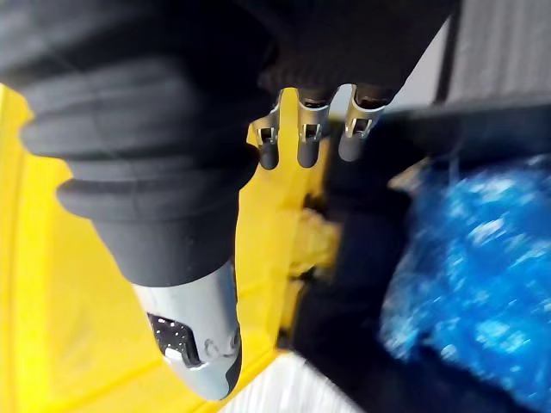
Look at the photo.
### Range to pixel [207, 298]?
0.069 meters

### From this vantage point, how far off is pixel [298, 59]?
0.062 meters

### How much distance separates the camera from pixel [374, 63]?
0.072 meters

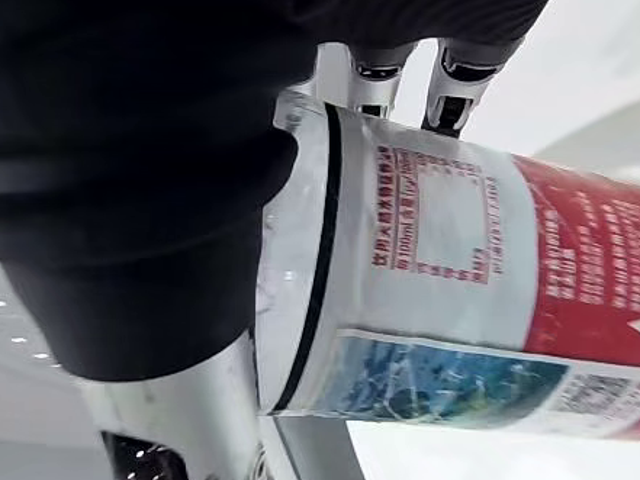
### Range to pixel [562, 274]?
0.087 meters

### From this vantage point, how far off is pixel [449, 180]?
0.088 meters

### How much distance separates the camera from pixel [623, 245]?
0.092 meters

